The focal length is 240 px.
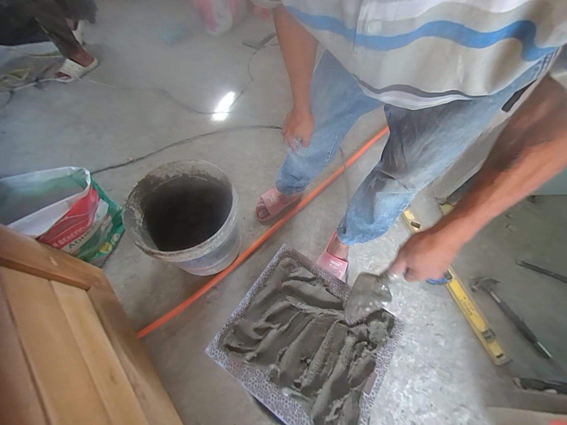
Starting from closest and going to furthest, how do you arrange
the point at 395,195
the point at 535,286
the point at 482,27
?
1. the point at 482,27
2. the point at 395,195
3. the point at 535,286

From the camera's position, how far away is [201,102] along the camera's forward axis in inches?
61.16

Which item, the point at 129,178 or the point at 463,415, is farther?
the point at 129,178

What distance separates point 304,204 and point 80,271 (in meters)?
0.79

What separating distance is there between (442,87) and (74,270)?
92.4 centimetres

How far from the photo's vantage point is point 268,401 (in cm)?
47.8

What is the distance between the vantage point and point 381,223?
767 millimetres

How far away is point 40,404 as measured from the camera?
0.37 meters

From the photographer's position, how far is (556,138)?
255 mm

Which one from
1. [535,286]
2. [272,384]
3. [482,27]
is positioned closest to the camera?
[482,27]

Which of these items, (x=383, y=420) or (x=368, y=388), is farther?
(x=383, y=420)

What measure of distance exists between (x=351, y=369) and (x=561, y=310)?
3.088 feet

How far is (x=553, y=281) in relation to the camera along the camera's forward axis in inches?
36.52

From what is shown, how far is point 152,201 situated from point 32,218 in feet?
0.89

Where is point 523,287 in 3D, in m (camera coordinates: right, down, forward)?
(0.906, 0.282, 0.922)

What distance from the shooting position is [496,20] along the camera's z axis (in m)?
0.17

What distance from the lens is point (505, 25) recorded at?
0.581ft

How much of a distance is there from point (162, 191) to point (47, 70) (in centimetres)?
133.8

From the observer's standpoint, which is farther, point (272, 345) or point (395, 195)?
point (395, 195)

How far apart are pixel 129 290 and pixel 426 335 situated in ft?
3.42

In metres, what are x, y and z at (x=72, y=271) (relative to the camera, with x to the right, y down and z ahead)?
(-0.592, 0.165, 0.685)

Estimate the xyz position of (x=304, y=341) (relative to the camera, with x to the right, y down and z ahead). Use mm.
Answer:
(45, 278, 525)

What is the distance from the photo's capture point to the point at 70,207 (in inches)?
26.01
